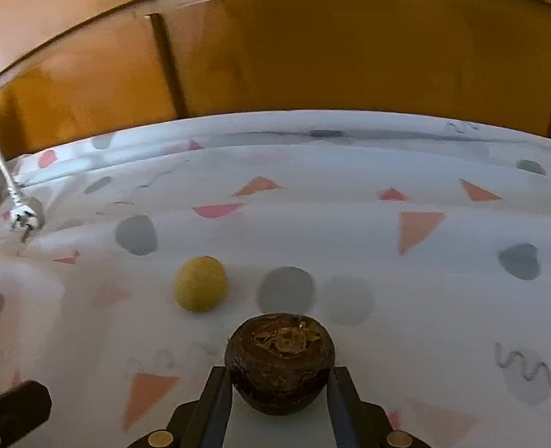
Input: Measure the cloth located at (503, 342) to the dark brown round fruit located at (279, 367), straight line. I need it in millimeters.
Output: 111
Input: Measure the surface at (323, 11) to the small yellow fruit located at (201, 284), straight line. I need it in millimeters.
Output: 245
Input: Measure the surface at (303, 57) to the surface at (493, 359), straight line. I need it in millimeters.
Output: 271
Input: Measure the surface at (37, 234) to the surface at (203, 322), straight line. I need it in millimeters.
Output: 210
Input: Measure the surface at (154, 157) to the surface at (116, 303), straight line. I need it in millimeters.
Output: 169
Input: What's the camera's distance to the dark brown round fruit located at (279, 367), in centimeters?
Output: 10.6
